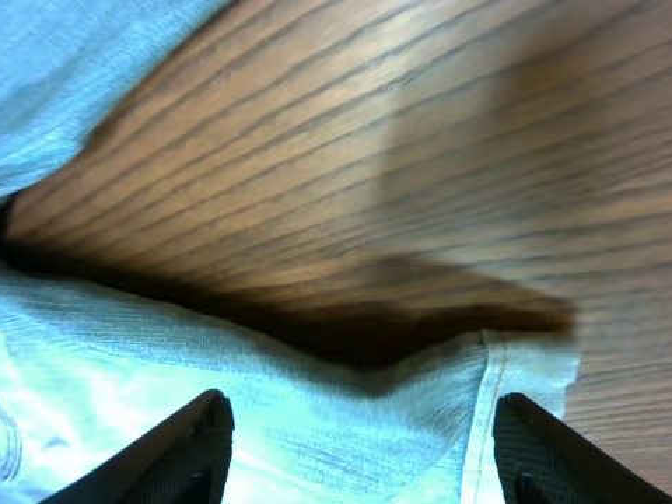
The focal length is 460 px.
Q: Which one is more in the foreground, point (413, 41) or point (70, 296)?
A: point (413, 41)
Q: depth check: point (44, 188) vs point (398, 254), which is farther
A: point (44, 188)
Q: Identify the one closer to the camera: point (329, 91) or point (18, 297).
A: point (329, 91)
